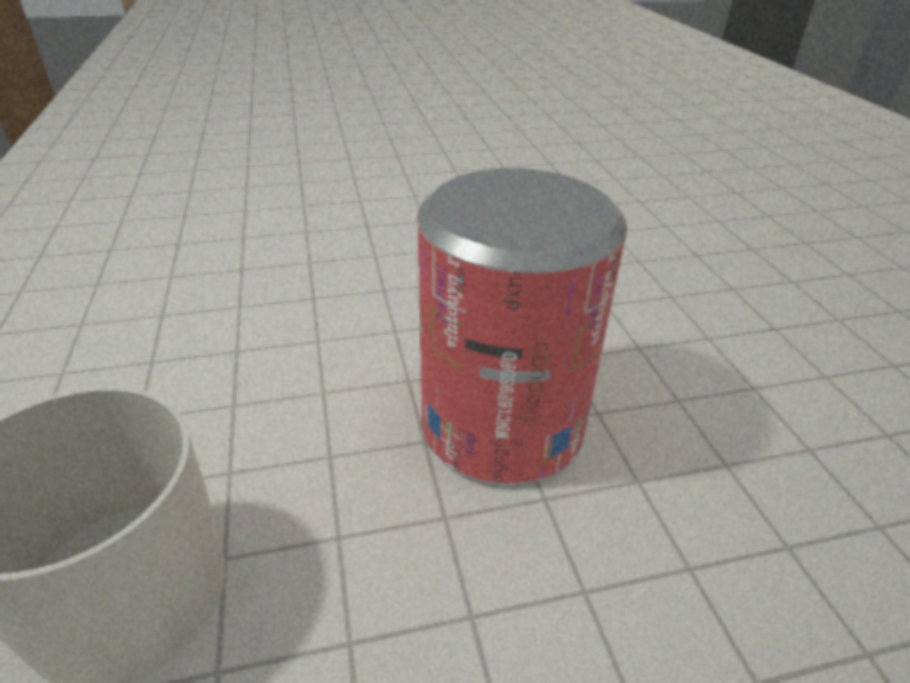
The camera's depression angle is 38°.
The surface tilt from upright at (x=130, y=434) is 1°.
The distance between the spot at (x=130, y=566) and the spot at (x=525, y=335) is 13.4 centimetres.
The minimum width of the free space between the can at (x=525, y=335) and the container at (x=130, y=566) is 8.8 centimetres.
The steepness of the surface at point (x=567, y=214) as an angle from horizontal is 0°.
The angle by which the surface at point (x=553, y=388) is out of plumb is 0°.
